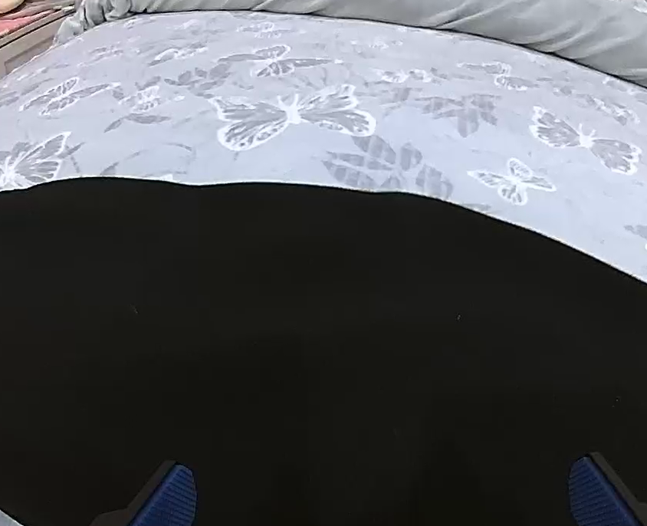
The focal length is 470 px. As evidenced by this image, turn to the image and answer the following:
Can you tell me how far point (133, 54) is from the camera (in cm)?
64.3

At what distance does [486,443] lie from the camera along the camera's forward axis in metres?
0.173

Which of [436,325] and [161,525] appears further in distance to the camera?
[436,325]

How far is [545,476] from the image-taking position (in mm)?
161

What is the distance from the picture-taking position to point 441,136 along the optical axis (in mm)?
409

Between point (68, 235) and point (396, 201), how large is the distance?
0.644 feet

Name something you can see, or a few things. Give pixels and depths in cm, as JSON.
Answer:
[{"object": "black pants", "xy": [305, 346], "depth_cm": 20.7}, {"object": "butterfly-print bed cover", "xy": [305, 116], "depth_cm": 43.2}]

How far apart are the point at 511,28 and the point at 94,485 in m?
0.878

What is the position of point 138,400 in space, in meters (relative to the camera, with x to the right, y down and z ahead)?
(-0.081, 0.057, 0.187)

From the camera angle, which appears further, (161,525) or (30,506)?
(30,506)

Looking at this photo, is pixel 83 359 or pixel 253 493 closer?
pixel 253 493

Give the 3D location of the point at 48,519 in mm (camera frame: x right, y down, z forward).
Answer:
(-116, 98, 148)

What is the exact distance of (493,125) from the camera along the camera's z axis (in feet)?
1.431

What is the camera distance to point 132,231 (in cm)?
25.5

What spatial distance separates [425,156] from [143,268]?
9.49 inches

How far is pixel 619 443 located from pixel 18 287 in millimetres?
320

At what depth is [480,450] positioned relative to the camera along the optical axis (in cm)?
17.1

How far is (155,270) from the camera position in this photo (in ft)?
0.781
